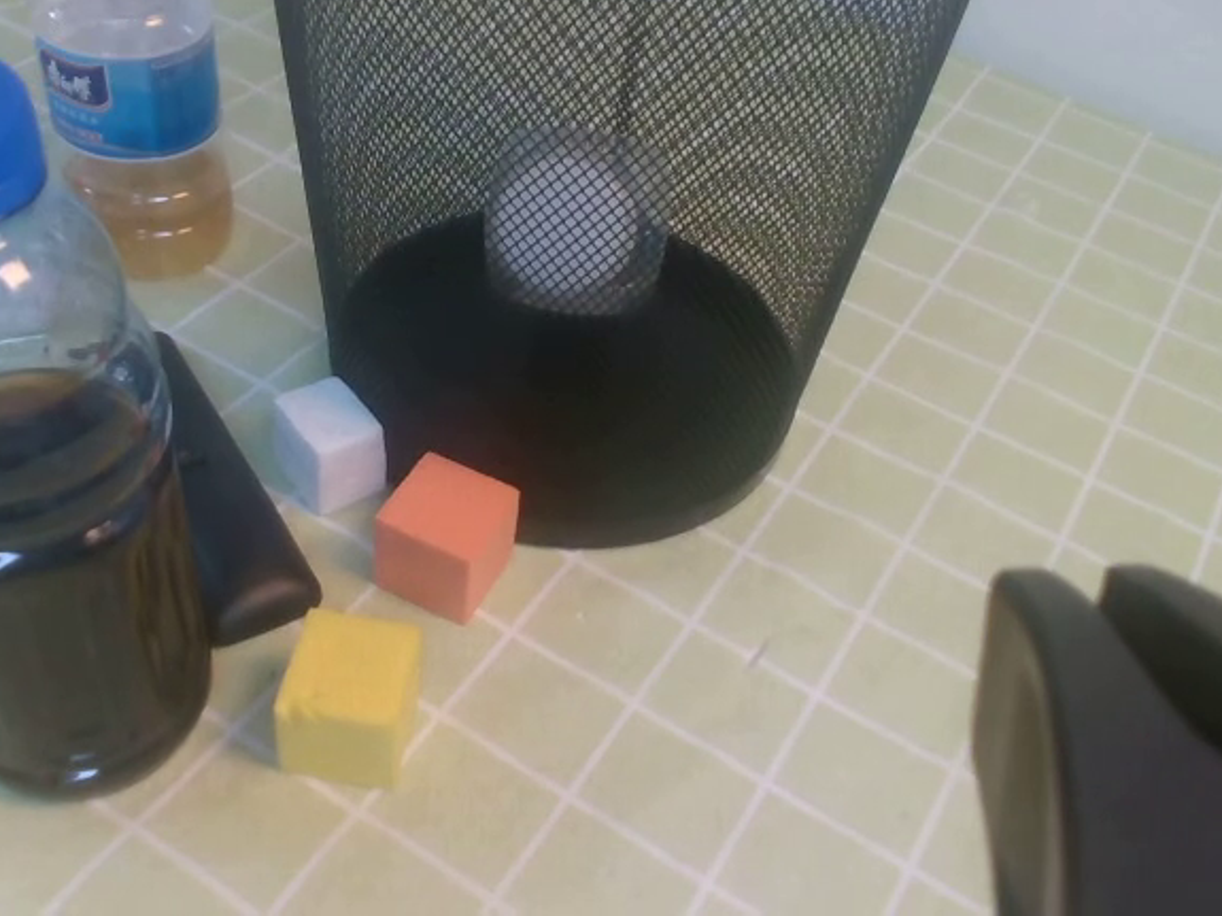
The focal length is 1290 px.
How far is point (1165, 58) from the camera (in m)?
0.720
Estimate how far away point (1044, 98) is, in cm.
74.9
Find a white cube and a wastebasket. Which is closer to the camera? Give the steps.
White cube: at (330, 443), depth ≈ 44.8 cm
Wastebasket: at (566, 64), depth ≈ 34.6 cm
Comparison: 34.6 < 44.8
Closer: wastebasket
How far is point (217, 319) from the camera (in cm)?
53.7
